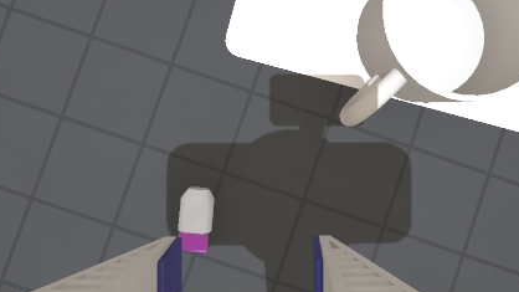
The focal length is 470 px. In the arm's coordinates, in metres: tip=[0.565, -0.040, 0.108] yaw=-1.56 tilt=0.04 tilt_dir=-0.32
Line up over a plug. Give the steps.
Plug: at (195, 219)
Spot straight below the gripper: (267, 182)
Gap right in the picture ~ -0.044 m
Gap up in the picture ~ -0.020 m
Picture right, in the arm's axes = (cos(yaw), sin(yaw)) = (cos(-1.56), sin(-1.56)) = (0.011, -1.000)
Picture up, in the arm's axes = (-sin(yaw), cos(yaw)) = (1.000, 0.011)
Move = gap right * picture right + gap up * picture up = -0.044 * (0.011, -1.000) + (-0.020) * (1.000, 0.011) = (-0.020, 0.044) m
Target = tip + move = (0.565, -0.040) + (-0.020, 0.044) = (0.545, 0.004) m
Distance to move = sqrt((-0.020)**2 + 0.044**2) = 0.048 m
Lined up to begin with (within 0.02 m)? 0.048 >= 0.02, so no
